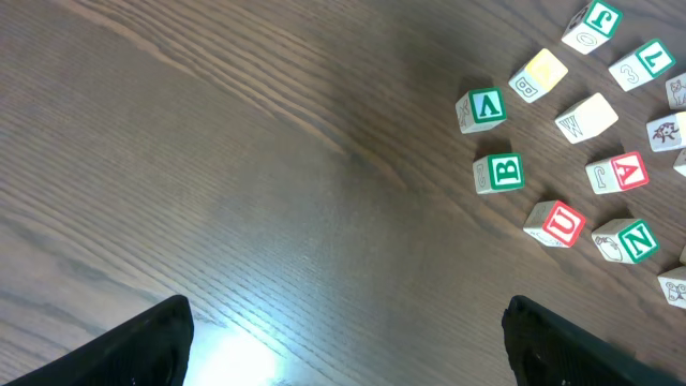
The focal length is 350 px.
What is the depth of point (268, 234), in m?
0.309
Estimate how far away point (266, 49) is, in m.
0.327
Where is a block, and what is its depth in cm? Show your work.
Position in the image: (541, 73)
Endpoints: (526, 64), (551, 89)
Size in pixels = sqrt((551 - 526)^2 + (89 - 64)^2) = 35 px
True size ≈ 3.1 cm
Distance from the camera = focal length * true size / size in pixels = 350 * 3.1 / 35 = 31.0 cm
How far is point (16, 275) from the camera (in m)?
0.293
